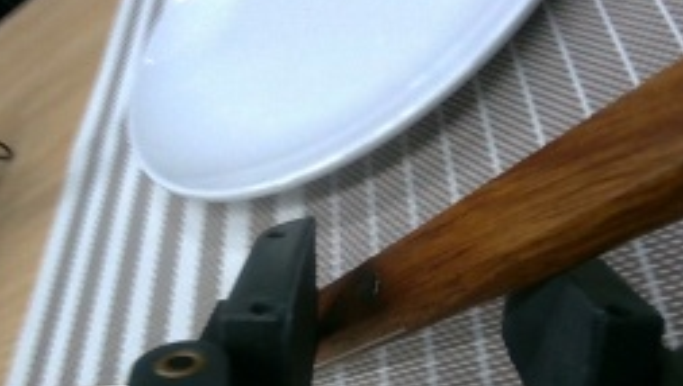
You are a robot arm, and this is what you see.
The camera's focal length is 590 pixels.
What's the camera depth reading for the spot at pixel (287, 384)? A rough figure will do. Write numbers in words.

Seven centimetres.

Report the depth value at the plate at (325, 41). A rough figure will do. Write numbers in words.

Twenty-three centimetres.

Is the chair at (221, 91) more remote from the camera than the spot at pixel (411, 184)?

Can't see any chair.

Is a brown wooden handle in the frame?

Yes.

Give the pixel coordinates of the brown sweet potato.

Not found.

